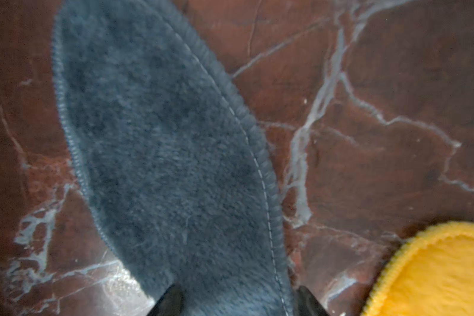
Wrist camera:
Question: Do I correct left or right to get aligned with the dark grey felt insole at (167, 143)? Use a full sentence.
Answer: Relative to the gripper, the dark grey felt insole at (167, 143) is on the left.

Question: Distance from the jaw tips to the dark grey felt insole at (167, 143) along the approach axis? Use a full sentence.
Answer: In the gripper's forward direction, the gap from the tips to the dark grey felt insole at (167, 143) measures 1.9 cm.

